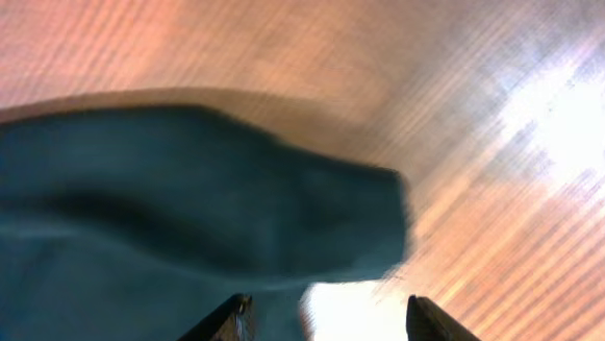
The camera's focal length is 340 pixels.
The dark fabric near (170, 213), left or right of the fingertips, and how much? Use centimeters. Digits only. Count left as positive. +6.4
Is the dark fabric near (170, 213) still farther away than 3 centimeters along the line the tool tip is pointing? yes
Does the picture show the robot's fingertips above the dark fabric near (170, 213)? no
